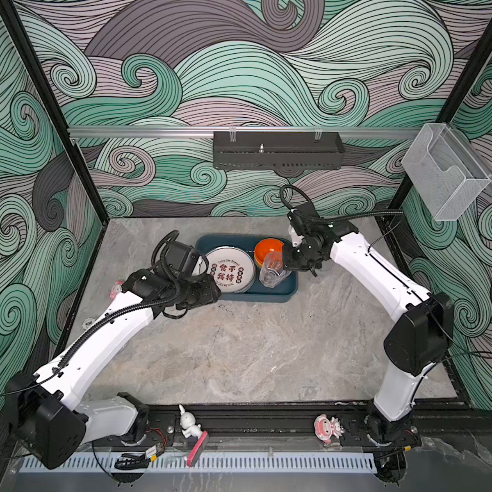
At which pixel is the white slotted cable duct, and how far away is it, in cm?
(89, 463), 70.7 cm
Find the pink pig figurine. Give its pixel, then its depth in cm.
(326, 427), 72.2 cm
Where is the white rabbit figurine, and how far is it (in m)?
(190, 428), 0.722 m
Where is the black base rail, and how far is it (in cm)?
(223, 428), 76.0 cm
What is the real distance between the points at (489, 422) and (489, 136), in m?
0.754
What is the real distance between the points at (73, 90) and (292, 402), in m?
1.103
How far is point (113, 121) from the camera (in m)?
0.974
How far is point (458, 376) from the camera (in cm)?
88.5
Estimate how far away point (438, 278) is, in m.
0.992
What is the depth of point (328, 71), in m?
0.857
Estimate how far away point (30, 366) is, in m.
0.825
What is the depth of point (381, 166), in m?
1.114
